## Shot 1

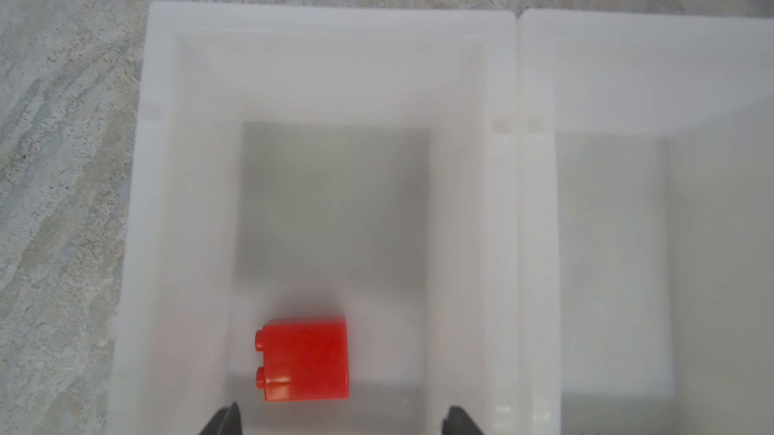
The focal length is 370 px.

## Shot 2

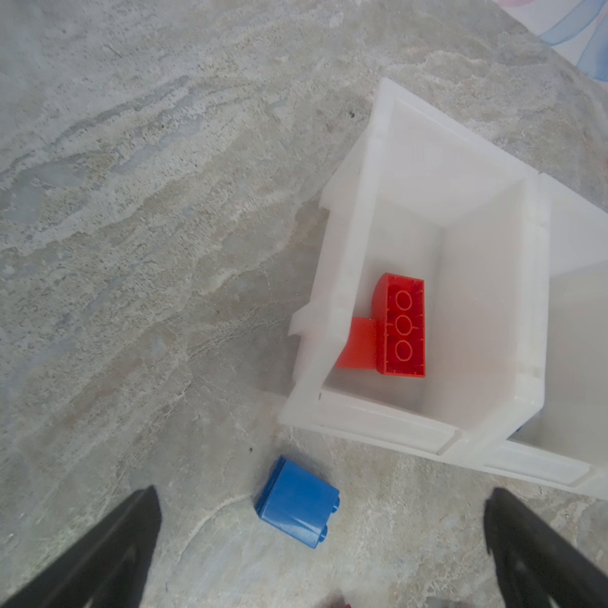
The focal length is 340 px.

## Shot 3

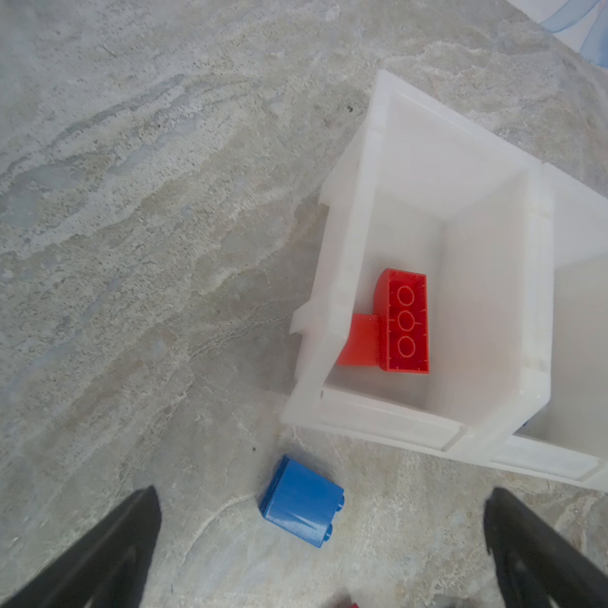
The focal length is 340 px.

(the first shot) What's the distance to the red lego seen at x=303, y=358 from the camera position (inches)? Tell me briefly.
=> It's 6.5 inches away.
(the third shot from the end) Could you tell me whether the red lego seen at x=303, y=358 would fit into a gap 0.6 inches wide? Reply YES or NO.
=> NO.
